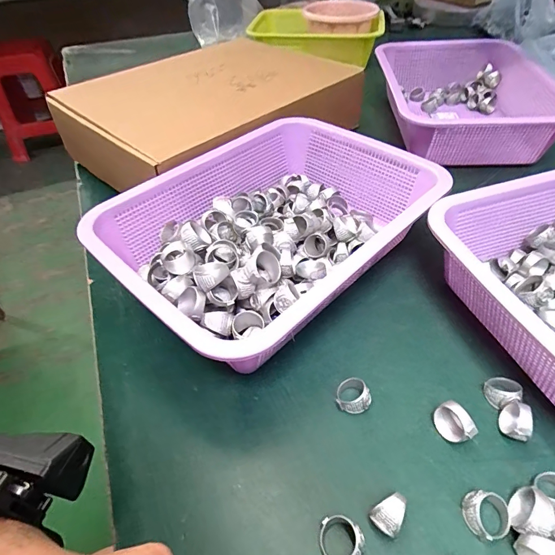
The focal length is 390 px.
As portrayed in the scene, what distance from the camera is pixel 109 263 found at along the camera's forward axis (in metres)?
0.308

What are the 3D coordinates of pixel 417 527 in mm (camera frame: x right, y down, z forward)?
(88, 157, 248)

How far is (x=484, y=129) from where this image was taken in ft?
1.598

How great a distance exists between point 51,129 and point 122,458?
1951 mm

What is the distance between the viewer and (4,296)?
130.9 centimetres

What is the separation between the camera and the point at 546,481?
0.262 metres

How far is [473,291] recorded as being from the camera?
336 mm

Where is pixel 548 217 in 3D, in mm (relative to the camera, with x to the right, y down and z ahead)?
(269, -60, 391)

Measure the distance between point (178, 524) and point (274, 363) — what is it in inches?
5.20

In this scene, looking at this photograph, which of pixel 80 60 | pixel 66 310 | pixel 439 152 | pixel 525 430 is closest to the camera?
pixel 525 430

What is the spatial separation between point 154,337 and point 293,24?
843 millimetres

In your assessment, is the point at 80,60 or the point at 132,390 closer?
the point at 132,390

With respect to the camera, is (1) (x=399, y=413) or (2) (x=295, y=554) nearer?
(2) (x=295, y=554)

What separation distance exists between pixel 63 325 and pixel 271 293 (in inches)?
43.77

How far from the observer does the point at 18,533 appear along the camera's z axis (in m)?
0.203

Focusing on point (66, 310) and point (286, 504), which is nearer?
point (286, 504)

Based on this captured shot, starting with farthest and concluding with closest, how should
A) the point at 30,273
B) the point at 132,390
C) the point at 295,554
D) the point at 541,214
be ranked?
the point at 30,273, the point at 541,214, the point at 132,390, the point at 295,554

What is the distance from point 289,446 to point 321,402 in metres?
0.043

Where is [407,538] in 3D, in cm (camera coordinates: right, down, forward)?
(8.0, 16.1, 24.4)

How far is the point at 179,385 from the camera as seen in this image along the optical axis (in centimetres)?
32.4

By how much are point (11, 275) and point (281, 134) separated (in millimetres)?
1285

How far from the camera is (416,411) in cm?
30.2

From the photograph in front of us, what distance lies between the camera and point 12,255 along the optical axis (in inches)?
56.04
